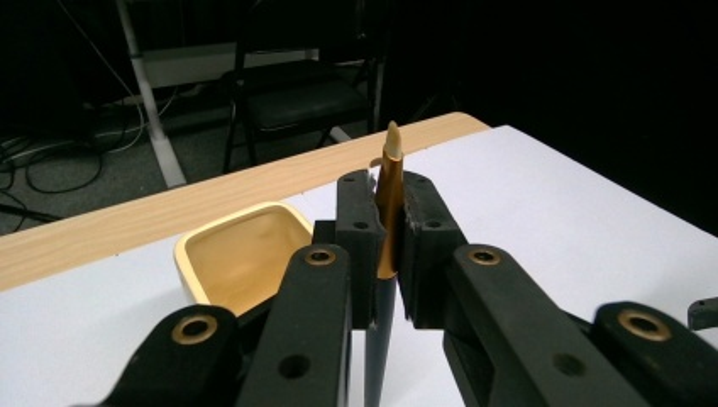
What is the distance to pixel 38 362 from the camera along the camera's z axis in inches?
10.64

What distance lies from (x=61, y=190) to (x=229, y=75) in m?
0.782

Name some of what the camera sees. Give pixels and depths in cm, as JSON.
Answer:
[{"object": "thin dark pen", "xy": [386, 212], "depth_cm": 9.8}]

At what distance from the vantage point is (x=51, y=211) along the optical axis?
4.152 feet

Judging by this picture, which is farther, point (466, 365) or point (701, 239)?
point (701, 239)

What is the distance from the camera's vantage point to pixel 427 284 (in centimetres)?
8.4

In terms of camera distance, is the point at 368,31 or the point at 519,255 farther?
the point at 368,31

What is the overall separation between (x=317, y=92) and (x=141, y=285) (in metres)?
0.974

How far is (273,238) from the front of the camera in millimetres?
273

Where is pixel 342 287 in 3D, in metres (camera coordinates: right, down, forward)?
(-0.003, 0.015, 0.065)

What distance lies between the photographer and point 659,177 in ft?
3.082

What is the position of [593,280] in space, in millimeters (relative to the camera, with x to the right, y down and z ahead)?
(243, 80, 379)

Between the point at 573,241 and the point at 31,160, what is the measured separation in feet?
6.194

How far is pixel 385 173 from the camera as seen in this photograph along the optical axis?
0.096m

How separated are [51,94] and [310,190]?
145.5 centimetres

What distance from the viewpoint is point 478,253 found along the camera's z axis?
0.075 m

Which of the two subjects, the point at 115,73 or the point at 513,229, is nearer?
the point at 513,229

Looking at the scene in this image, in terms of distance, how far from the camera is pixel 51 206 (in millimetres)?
1283
